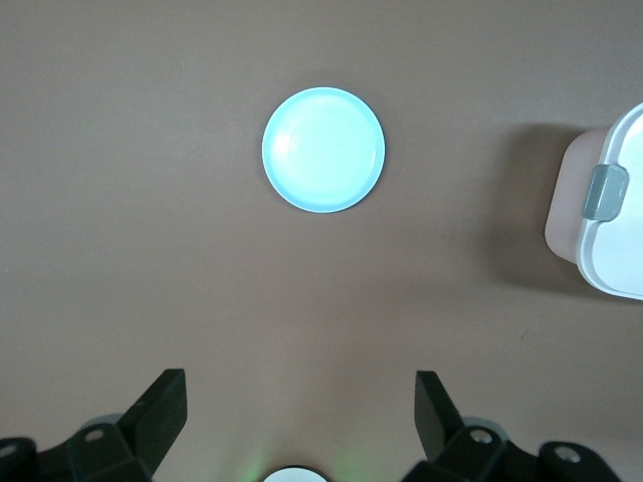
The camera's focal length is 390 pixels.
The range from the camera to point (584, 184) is 503 mm.
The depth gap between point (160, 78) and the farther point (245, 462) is 114 mm.
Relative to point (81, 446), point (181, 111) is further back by 502 mm.
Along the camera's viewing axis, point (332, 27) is 574 mm out.
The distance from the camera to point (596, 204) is 451 mm.
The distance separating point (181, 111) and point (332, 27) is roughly 262 mm.
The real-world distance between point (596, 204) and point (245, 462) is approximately 692 mm.
